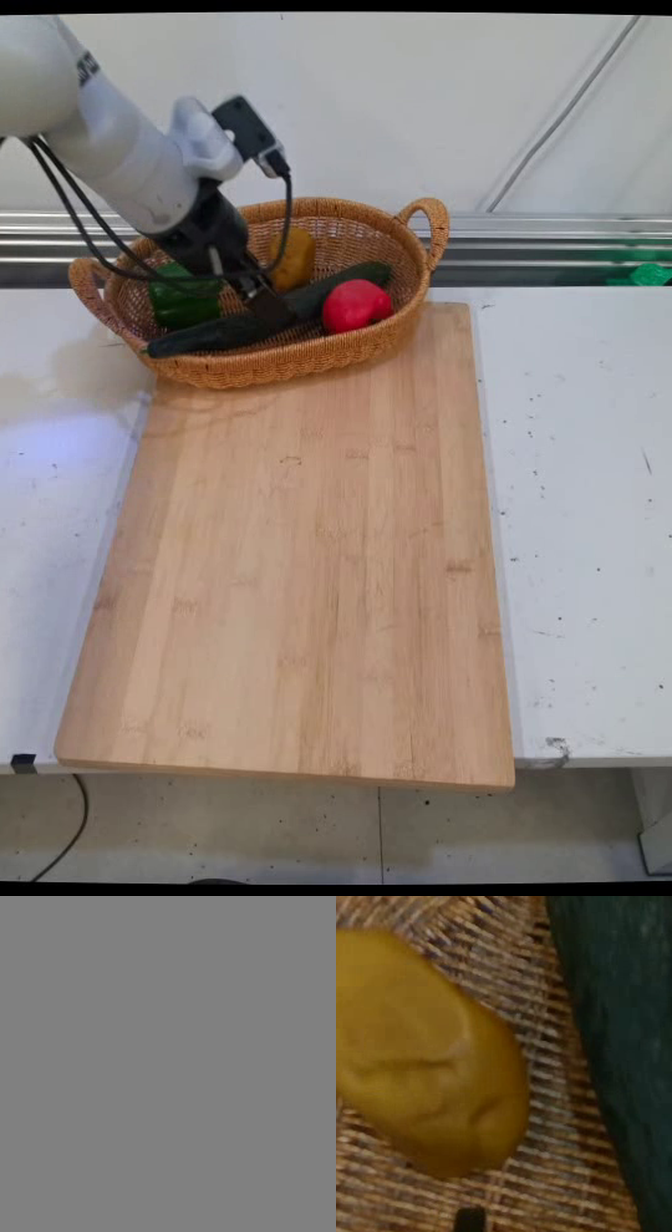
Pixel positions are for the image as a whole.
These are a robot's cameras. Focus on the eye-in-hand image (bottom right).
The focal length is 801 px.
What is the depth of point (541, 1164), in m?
0.265
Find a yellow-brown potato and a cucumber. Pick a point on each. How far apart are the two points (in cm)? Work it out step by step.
Yellow-brown potato: pixel (407, 1054), depth ≈ 22.6 cm
Cucumber: pixel (671, 1119), depth ≈ 21.9 cm
Offset in the image plane ≈ 7.5 cm
Depth offset = 22.6 - 21.9 = 0.7 cm
Straight-line distance = √(offset in the image plane² + depth offset²) = √(7.5² + 0.7²) = 7.5 cm
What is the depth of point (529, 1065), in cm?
27.5
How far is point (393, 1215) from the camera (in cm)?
27.0
